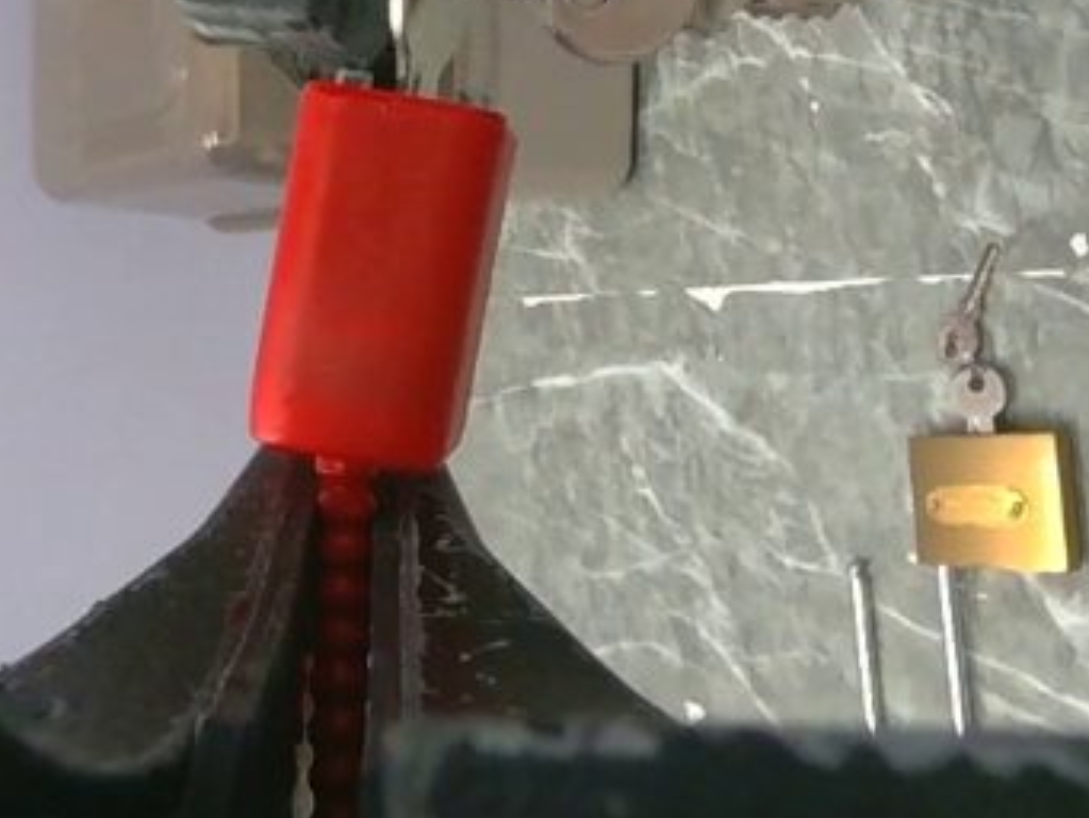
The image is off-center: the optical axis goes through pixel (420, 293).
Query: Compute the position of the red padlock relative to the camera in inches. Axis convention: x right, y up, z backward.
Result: (-0.1, 0.4, -4.4)
